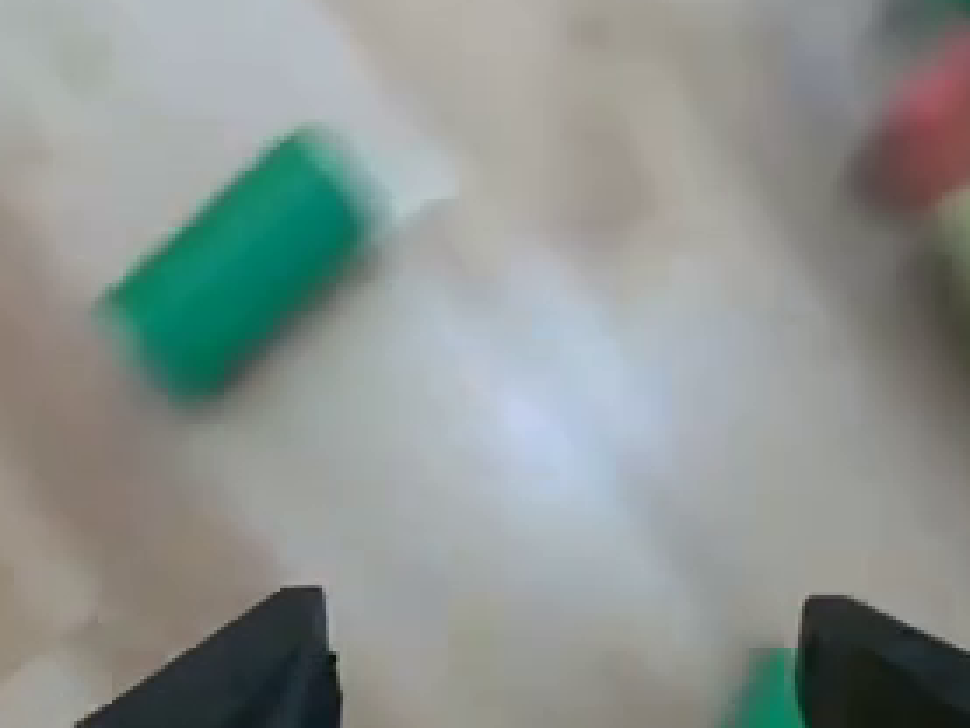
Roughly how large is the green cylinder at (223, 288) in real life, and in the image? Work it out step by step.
Physical span ≈ 6.2 cm
Endpoints: (138, 366), (351, 174)
Span in the image = √((351 − 138)² + (366 − 174)²) = 287 px
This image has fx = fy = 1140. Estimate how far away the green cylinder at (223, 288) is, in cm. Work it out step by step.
Depth = focal length × physical span ÷ span in the image = 1140 × 6.2 ÷ 287 = 24.6 cm
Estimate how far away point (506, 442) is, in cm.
26.2
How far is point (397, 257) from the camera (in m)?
0.272
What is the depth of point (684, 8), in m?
0.280
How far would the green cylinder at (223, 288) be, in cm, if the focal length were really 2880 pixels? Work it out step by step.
Depth = focal length × physical span ÷ span in the image = 2880 × 6.2 ÷ 287 = 62.2 cm
